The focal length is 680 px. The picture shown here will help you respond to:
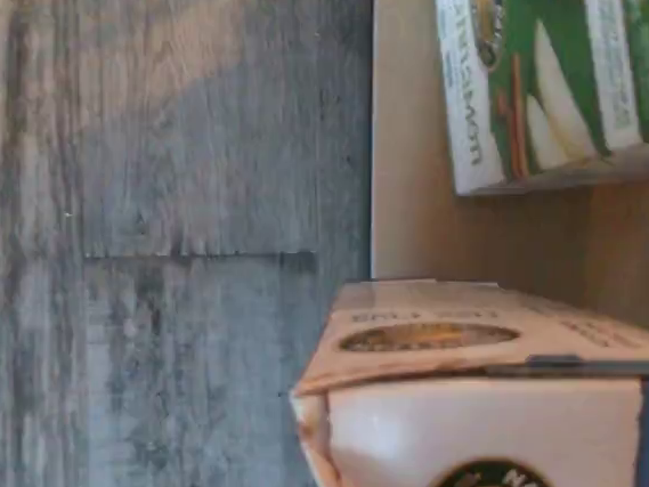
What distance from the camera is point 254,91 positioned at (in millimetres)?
394

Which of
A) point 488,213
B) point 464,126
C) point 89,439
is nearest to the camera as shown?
point 464,126

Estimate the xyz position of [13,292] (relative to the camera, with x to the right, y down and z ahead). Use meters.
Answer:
(-0.175, 0.028, 0.392)

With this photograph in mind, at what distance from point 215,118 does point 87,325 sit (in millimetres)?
138

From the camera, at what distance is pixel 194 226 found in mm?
393

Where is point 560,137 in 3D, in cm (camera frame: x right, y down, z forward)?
(6.4, -2.9, 18.6)

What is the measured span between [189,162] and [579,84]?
26.3 cm

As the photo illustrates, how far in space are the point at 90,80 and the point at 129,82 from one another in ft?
0.071

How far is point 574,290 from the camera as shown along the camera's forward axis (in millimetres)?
316

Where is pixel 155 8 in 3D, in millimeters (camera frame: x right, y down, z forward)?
(-95, -132, 394)

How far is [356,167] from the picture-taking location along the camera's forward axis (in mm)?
394

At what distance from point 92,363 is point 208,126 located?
0.489 feet

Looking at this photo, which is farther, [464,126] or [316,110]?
[316,110]

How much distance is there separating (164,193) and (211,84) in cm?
6.7

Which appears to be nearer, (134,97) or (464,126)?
(464,126)

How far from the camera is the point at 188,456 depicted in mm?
392

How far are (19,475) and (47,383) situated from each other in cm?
5.4

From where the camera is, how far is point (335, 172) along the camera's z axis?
1.293 ft

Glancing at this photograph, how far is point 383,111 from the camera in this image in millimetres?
315

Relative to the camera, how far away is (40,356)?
0.391 meters

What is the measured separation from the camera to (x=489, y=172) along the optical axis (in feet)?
0.832

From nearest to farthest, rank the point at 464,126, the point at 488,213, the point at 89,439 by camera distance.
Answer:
the point at 464,126, the point at 488,213, the point at 89,439
